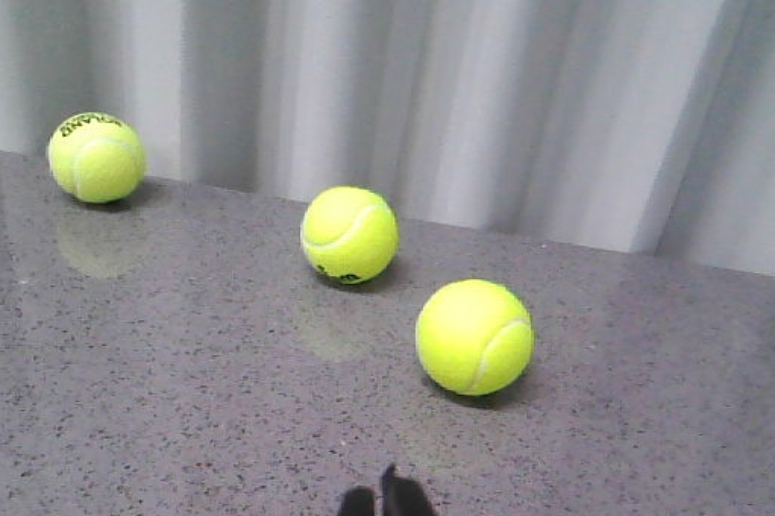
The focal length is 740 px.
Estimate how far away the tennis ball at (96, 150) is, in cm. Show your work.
Real size: about 6.5 cm
Opposite edges: (96, 113), (96, 202)
Size in the image = 202 - 113 = 89 px
Depth = focal length * real size / size in the image = 740 * 6.5 / 89 = 54.0 cm
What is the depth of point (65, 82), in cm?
63.1
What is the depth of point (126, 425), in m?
0.375
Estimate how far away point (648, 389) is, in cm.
47.0
